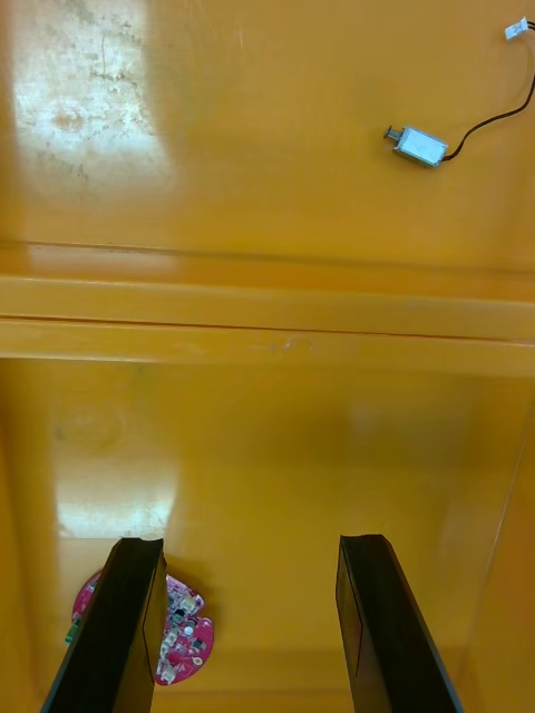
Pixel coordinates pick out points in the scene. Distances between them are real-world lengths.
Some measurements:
| line length the point at column 308, row 302 to the point at column 157, row 179 | 10.0 cm |
| depth to the point at column 125, row 26 | 18.6 cm |
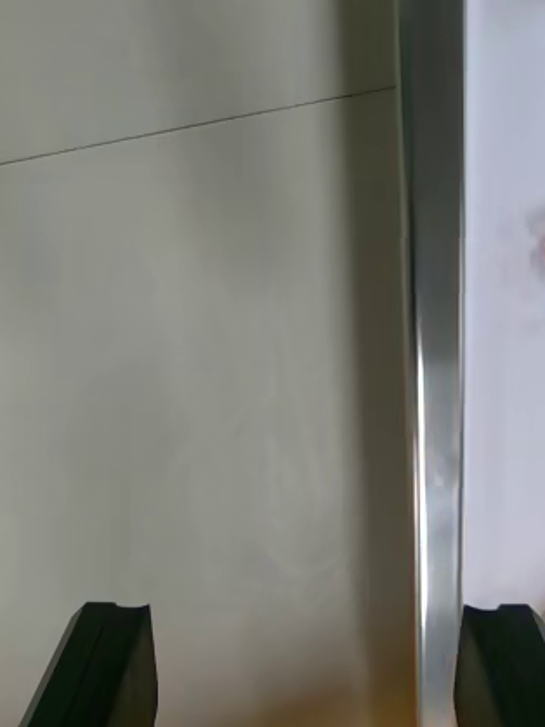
| line length the point at column 476, row 165 to the point at column 268, row 460 | 8.7 cm |
| depth to the point at column 23, row 209 | 14.0 cm |
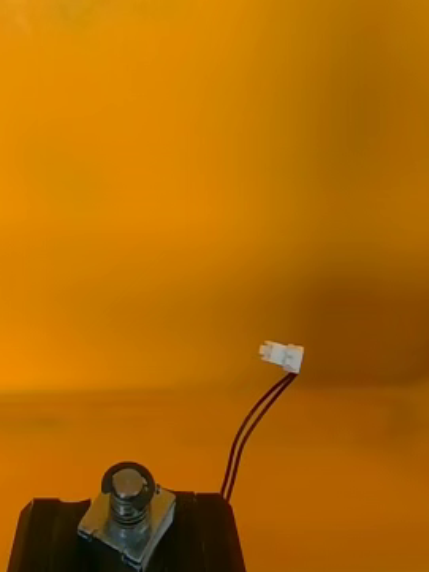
| line length the point at column 223, row 113 to the point at column 260, row 346 | 7.5 cm |
| depth to the point at column 0, row 162 | 16.2 cm |
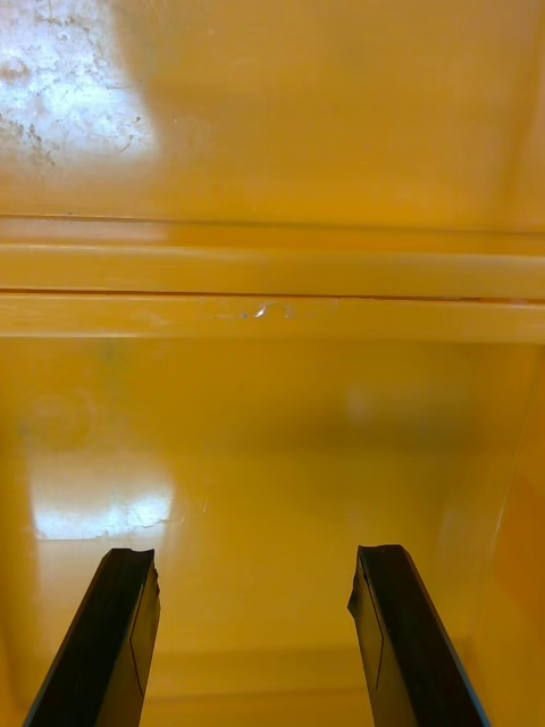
| line length the point at column 195, row 536 to the point at column 68, row 425 | 9.5 cm |
| depth to the point at column 516, row 36 | 18.6 cm |
